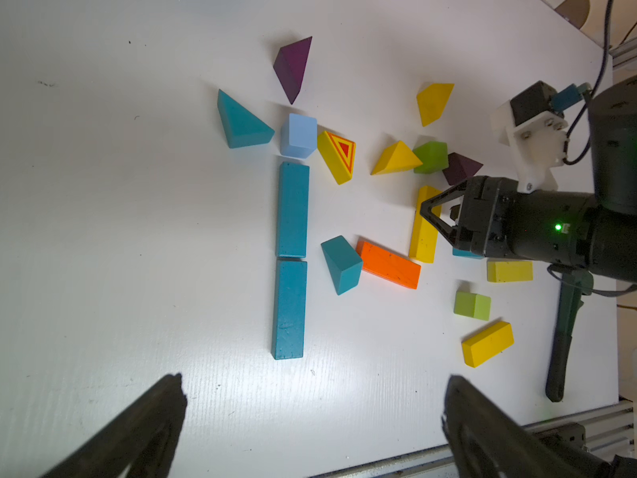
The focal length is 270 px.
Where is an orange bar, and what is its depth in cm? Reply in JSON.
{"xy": [389, 263], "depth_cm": 31.4}
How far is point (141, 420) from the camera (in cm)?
7.3
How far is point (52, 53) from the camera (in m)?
0.211
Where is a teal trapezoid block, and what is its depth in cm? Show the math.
Position in the image: (340, 263)
Opposite edges: (336, 237), (352, 287)
Apparent size = √((352 − 336)² + (287 − 237)²) = 52 px
Physical size ≈ 5.5 cm
Depth = focal length × physical size ÷ apparent size = 270 × 5.5 ÷ 52 = 28.6 cm
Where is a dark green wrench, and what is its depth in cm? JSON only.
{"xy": [564, 330], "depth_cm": 45.2}
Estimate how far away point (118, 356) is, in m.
0.218
